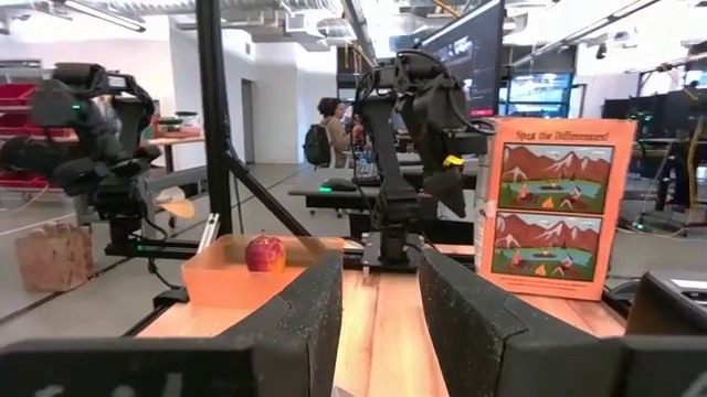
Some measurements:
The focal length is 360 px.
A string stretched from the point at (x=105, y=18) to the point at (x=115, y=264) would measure 12.4 feet.
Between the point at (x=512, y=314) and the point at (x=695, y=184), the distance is 15.7 feet.
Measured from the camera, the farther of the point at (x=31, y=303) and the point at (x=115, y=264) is the point at (x=115, y=264).
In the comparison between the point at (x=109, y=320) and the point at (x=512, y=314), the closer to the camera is the point at (x=512, y=314).
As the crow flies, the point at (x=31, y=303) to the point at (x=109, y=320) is 2.1 feet.
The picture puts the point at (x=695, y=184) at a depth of 11.4 feet.
